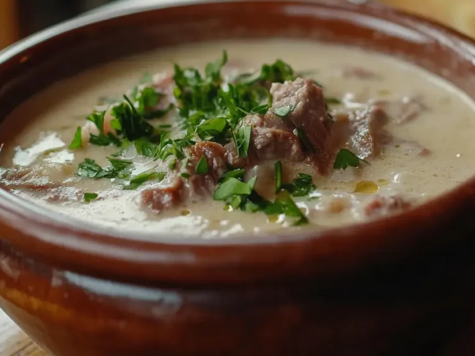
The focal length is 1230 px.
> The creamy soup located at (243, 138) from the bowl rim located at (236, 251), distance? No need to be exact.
I'd say 6 cm.
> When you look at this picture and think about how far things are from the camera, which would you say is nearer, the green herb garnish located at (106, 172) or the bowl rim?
The bowl rim is closer to the camera.
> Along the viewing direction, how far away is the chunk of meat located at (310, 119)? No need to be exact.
It's 33 cm away.
